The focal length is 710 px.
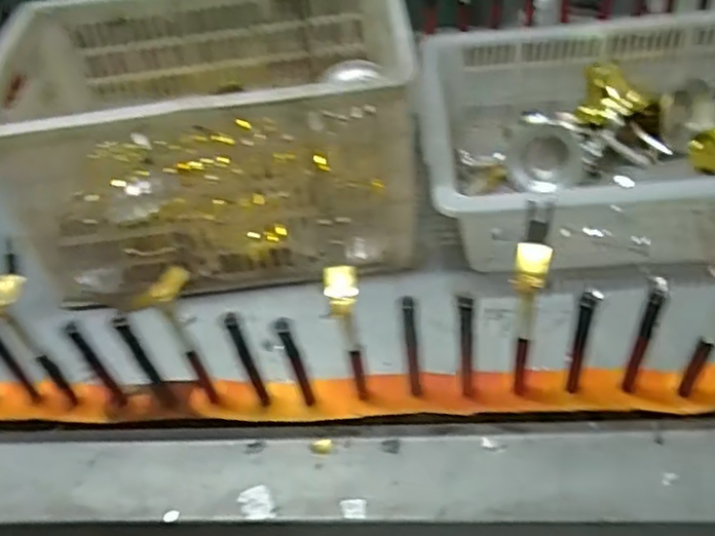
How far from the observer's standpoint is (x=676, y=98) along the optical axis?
0.98 m

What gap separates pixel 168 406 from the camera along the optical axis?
2.441 feet

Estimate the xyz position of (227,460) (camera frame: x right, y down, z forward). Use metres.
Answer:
(-0.132, 0.196, 0.719)

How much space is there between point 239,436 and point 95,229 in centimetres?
29.7

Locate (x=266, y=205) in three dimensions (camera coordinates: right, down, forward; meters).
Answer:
(-0.105, -0.071, 0.817)

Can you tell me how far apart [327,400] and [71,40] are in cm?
58.1

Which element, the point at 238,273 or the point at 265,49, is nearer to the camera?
the point at 238,273

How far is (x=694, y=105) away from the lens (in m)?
0.98

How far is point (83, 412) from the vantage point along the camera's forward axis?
0.77m

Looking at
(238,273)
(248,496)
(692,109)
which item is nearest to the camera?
(248,496)

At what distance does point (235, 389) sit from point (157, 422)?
0.09 meters

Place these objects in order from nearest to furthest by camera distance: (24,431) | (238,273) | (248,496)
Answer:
(248,496) → (24,431) → (238,273)

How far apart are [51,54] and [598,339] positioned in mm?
773

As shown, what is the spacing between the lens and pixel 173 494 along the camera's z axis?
2.322 feet

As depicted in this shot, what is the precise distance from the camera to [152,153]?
77.6 centimetres

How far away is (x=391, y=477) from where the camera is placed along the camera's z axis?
2.265 feet

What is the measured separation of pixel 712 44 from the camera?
1.01 meters

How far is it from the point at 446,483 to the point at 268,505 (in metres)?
0.17

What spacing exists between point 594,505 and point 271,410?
1.075 feet

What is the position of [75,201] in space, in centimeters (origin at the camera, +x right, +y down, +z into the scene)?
(-31.8, -7.5, 79.7)

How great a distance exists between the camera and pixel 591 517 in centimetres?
66.1

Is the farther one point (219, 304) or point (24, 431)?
point (219, 304)

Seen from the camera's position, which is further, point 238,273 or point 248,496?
point 238,273
